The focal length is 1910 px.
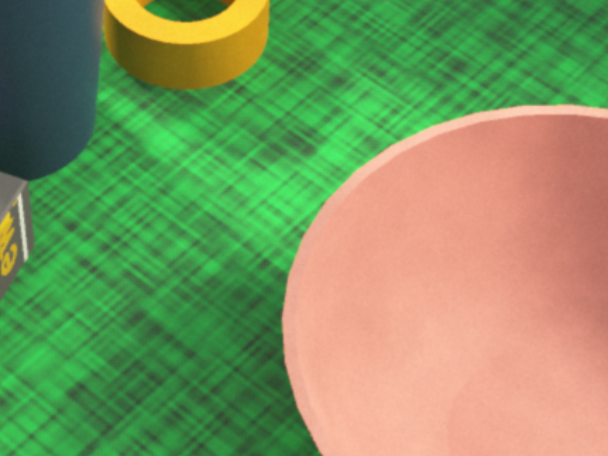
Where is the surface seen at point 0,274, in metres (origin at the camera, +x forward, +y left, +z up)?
(0.493, 0.079, -0.012)

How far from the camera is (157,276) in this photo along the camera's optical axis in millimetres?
508

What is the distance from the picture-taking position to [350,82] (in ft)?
1.820

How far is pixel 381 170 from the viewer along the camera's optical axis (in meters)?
0.471

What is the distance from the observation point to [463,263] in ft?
1.621

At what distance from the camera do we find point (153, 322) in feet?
1.634

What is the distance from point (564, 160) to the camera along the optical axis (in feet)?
1.611

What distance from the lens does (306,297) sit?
1.481 ft

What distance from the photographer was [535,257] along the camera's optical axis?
498mm

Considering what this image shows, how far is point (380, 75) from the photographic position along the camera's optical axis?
0.557 metres
